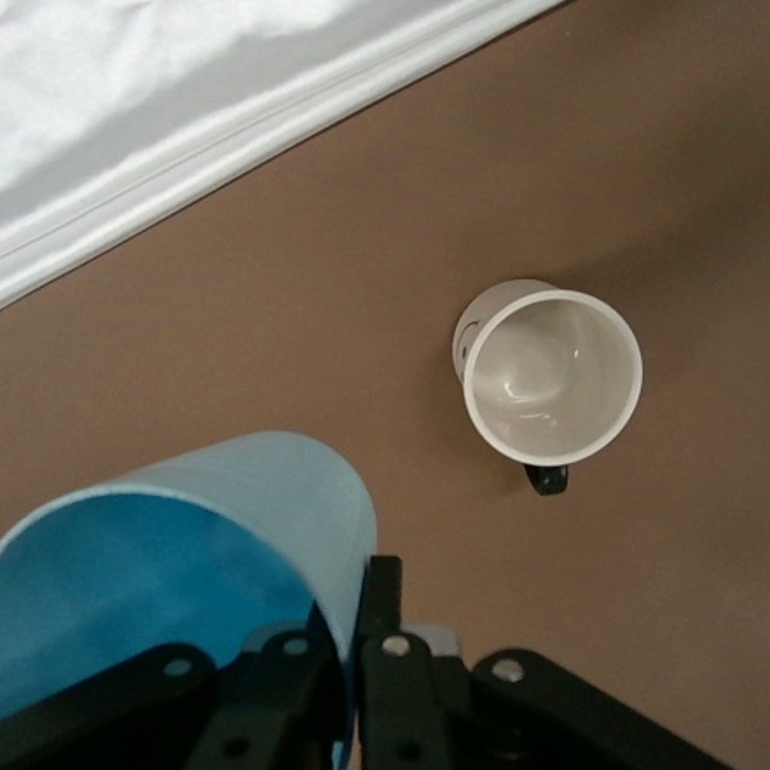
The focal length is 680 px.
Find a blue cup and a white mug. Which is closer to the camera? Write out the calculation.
Blue cup: at (156, 596), depth ≈ 17.3 cm
White mug: at (552, 379), depth ≈ 43.5 cm
Depths: 17.3 < 43.5
Closer: blue cup
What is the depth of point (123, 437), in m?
0.435
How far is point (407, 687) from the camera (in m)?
0.104
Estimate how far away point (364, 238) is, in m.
0.414
